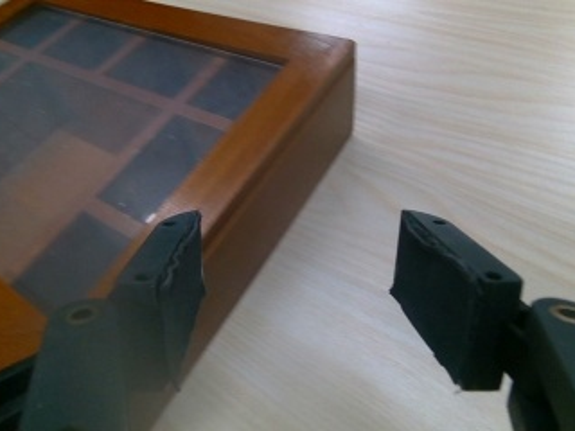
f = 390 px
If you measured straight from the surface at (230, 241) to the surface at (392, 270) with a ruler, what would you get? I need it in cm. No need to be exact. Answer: 9 cm
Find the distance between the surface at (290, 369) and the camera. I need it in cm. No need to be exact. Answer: 18 cm
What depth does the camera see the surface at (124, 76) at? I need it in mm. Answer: 224 mm
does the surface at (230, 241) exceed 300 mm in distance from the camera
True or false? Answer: false
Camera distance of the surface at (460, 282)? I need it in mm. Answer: 76 mm
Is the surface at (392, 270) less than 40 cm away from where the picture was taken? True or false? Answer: true
